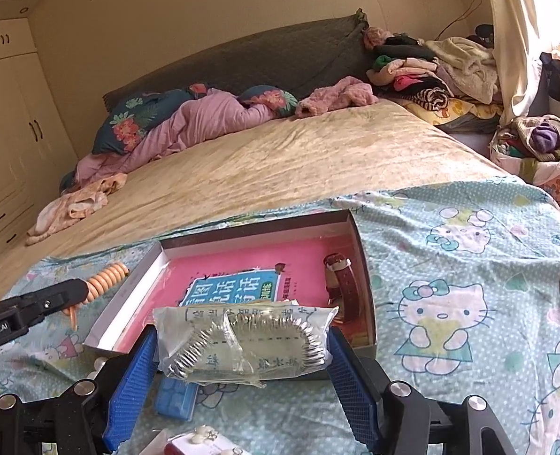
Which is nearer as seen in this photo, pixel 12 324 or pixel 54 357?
pixel 12 324

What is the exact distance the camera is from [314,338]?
0.10m

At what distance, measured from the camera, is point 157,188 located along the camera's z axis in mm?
899

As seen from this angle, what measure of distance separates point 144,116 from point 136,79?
1074mm

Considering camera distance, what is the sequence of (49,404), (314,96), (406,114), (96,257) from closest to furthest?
(49,404) → (96,257) → (406,114) → (314,96)

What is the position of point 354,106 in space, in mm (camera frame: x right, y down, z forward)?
(386, -609, 1334)

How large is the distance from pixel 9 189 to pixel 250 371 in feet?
8.72

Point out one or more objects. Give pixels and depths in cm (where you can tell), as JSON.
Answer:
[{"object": "brown watch", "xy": [343, 281], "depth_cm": 22.3}, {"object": "blue case", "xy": [175, 396], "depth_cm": 19.6}, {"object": "silver bracelet", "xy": [245, 343]}]

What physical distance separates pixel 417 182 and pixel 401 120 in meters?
0.56

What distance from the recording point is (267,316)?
0.328 feet

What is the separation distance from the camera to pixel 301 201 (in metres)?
0.53

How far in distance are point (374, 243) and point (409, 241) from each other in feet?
0.15

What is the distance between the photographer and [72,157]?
2.36 meters

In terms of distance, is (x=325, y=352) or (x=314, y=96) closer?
(x=325, y=352)

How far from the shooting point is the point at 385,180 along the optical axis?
53.6 cm

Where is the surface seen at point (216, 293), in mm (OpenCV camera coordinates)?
(-77, 80, 339)

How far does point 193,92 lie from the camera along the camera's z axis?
1.71 m

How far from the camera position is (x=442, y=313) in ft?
0.76
